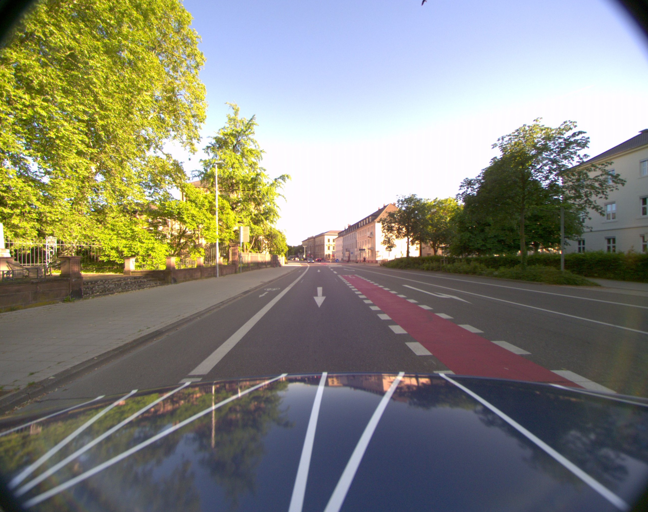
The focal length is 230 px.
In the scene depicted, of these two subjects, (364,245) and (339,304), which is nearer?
(339,304)

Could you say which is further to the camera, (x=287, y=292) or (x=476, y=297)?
(x=287, y=292)

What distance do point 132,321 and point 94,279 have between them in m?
8.44

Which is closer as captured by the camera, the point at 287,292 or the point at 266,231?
the point at 287,292

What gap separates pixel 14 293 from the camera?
6091 millimetres

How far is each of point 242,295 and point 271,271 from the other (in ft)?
53.3

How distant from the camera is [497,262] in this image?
23305 millimetres

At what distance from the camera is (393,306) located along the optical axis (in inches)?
294

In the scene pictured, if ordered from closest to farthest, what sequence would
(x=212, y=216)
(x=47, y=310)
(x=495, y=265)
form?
(x=47, y=310) < (x=212, y=216) < (x=495, y=265)

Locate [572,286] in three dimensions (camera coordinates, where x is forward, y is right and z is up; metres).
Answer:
(12.32, 13.41, -1.52)

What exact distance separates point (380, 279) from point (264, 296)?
8.79m

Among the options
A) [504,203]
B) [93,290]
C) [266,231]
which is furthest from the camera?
[266,231]

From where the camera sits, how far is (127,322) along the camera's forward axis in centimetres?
583

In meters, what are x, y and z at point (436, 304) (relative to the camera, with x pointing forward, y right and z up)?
(7.68, 3.76, -1.54)

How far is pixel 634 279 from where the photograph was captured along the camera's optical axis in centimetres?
1344

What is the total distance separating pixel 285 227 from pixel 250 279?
23.0 m

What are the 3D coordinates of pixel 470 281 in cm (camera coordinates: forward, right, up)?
(1560, 998, -154)

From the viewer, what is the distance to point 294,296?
988 cm

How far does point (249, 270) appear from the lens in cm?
2510

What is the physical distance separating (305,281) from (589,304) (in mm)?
13021

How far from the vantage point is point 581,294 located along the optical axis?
9.98 meters

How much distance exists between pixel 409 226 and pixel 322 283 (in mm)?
21930

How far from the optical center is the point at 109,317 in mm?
6166
